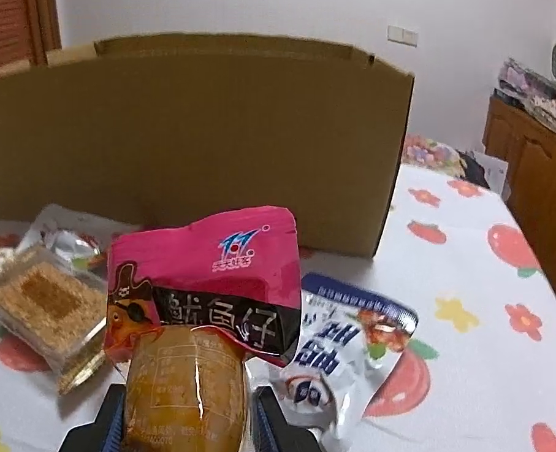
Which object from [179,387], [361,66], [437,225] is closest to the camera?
[179,387]

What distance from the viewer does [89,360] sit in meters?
0.139

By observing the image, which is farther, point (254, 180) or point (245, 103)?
point (254, 180)

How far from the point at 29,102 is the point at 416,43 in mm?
2132

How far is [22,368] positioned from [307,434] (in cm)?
14.4

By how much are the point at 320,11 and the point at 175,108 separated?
196.7cm

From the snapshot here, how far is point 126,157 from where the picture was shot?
8.69 inches

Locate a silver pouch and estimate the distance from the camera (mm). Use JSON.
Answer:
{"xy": [71, 246], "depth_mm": 206}

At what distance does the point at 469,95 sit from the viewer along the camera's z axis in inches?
76.58

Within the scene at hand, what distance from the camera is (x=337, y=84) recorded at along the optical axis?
0.191 m

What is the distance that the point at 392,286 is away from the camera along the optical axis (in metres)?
0.230

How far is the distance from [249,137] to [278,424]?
16.0 centimetres

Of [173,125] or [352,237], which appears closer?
[173,125]

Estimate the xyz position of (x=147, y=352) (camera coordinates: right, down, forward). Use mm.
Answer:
(-34, 33, 92)

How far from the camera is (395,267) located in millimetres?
248

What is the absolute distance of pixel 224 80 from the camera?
193 mm

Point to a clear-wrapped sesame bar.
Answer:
(53, 314)

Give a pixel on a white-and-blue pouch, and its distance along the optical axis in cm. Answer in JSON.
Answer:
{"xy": [341, 358], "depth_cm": 15.4}

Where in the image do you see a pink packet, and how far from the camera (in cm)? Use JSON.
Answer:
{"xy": [200, 283], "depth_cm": 10.8}

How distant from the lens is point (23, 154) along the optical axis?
8.66 inches

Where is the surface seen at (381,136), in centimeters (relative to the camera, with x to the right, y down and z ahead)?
(6.0, -5.1, 20.5)
